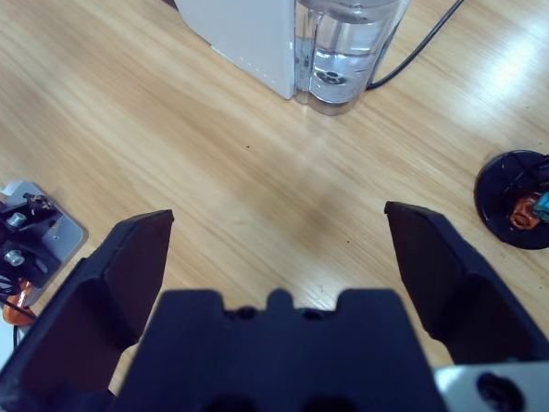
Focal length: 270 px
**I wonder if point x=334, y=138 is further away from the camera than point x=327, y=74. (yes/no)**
yes

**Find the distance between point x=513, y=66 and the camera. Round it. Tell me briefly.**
Approximately 0.34 m.

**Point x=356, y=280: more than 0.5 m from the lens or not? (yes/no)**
no

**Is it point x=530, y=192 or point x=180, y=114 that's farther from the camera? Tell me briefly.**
Point x=180, y=114.

